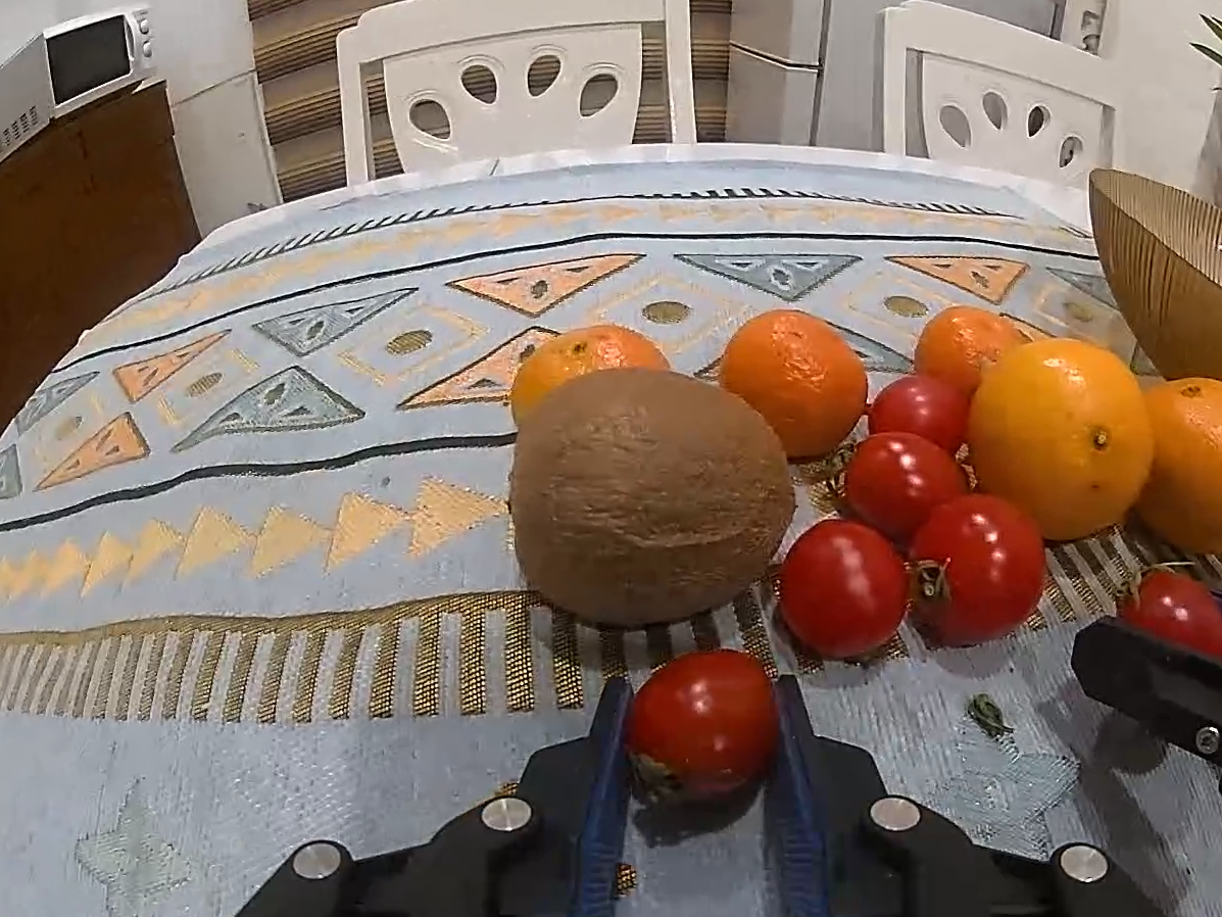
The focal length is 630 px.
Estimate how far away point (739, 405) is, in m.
0.129
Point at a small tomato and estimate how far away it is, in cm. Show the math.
Position in the image: (703, 722)
Endpoints: (626, 736), (777, 715)
Span in the image = √((777 - 626)² + (736 - 715)²) = 152 px
Real span ≈ 2.6 cm
Distance = focal length · real span / span in the image = 630 · 2.6 / 152 = 10.8 cm
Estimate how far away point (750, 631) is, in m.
0.141
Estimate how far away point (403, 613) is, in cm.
14.0
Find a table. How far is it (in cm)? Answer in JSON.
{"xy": [188, 788], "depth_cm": 10.2}
